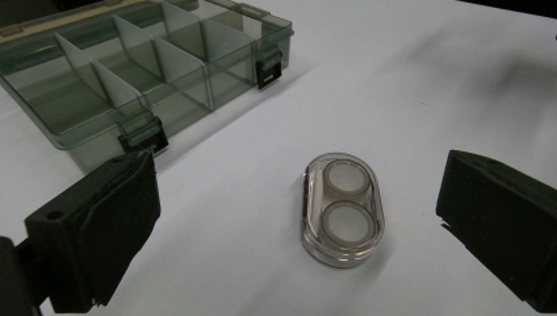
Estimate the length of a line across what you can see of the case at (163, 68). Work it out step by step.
Real size ~ 19.2 cm
Edge pixels: (21, 105), (290, 36)
Size in pixels = sqrt((290 - 21)**2 + (105 - 36)**2) = 278 px
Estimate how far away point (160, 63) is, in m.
0.234
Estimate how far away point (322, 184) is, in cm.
15.5
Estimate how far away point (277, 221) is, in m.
0.159
